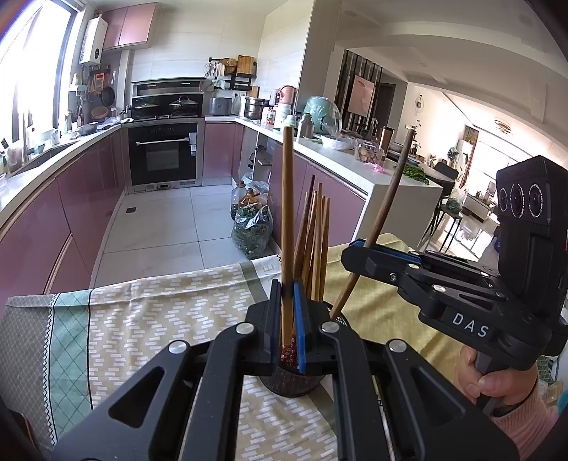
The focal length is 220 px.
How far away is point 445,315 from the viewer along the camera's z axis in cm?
7.5

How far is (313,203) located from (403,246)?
0.42m

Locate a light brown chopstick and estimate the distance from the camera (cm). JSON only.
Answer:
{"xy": [287, 212], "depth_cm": 11.7}

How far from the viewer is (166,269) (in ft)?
4.13

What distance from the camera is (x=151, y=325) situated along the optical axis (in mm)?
241

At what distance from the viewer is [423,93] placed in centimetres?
345.2

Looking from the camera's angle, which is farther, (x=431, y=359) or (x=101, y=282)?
(x=101, y=282)

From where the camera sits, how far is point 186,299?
29.5 cm

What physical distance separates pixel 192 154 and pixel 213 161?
254 mm

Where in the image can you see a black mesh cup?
(291,382)

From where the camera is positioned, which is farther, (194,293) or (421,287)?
(194,293)

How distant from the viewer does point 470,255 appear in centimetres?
266.6

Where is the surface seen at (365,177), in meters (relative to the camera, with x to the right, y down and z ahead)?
(0.278, -0.185, 0.719)

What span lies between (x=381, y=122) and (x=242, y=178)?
3.21 meters

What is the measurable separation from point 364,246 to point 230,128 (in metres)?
2.33

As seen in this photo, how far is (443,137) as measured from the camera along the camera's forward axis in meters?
4.39

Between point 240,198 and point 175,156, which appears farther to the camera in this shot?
point 175,156

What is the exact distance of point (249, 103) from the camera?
183.1 cm

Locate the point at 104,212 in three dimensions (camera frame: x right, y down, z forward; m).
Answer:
(-1.435, -0.139, 1.281)
